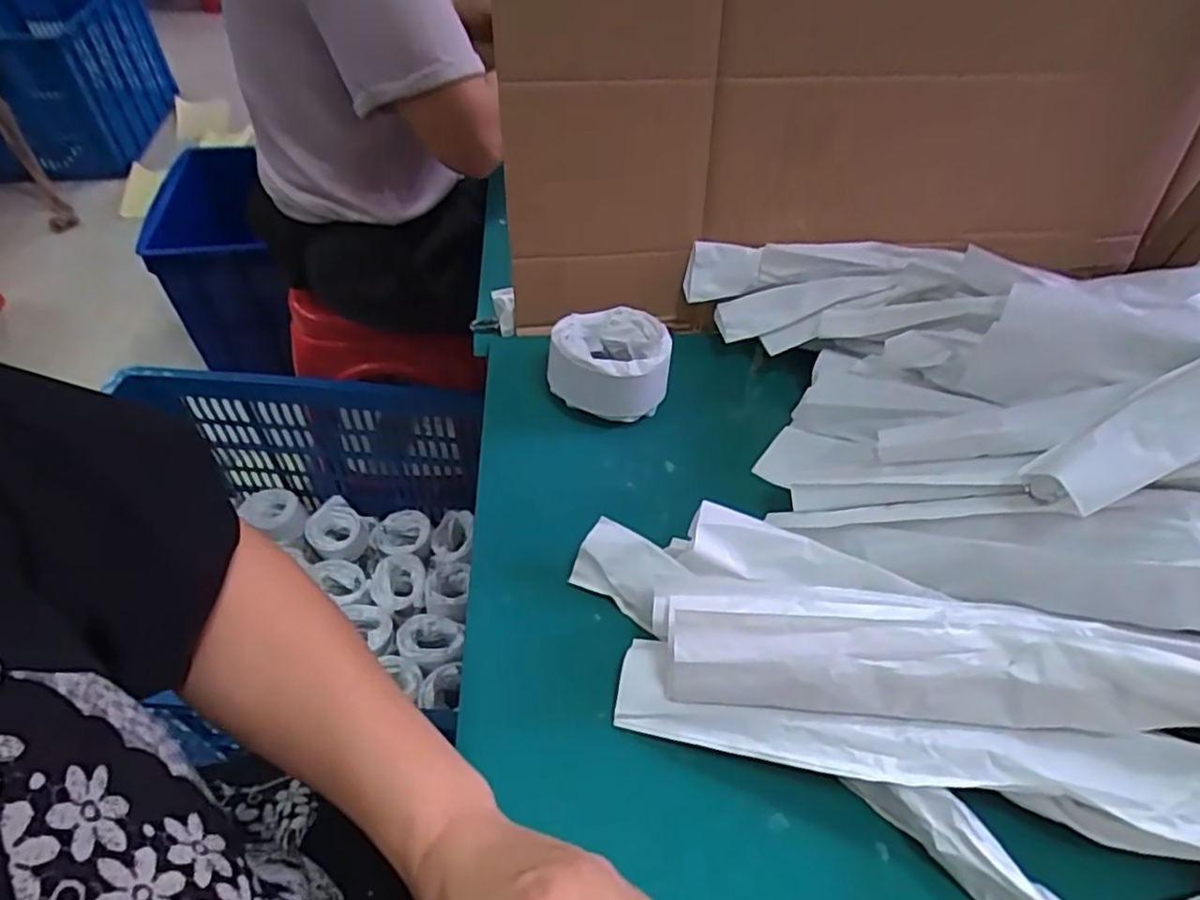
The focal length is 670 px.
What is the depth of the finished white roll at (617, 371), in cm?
52.6
